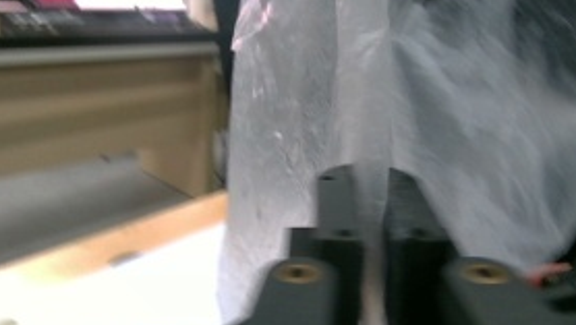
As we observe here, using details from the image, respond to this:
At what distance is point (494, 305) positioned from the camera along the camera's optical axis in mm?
62

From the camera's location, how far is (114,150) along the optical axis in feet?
5.585

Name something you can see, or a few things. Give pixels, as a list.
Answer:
- bag (500, 104)

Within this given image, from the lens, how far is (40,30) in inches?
55.63

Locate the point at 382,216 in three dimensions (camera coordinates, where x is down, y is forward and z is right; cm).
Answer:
(1.2, 9.4, 2.0)

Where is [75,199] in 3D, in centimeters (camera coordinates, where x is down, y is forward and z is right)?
(16.9, 203.7, -93.5)

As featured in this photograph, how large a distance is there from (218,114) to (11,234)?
3.015ft

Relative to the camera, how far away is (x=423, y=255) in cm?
7.8

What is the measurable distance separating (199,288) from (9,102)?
4.135ft

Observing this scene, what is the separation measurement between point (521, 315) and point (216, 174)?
2082 mm

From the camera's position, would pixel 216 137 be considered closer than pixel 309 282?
No

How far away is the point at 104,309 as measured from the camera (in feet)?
1.320

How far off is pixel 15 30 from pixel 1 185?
1.018 m

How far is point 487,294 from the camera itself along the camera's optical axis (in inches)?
2.57

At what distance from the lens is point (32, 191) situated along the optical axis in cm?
208.1

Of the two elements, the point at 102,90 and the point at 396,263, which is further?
the point at 102,90

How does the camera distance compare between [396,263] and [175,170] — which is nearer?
[396,263]

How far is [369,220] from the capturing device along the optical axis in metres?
0.095
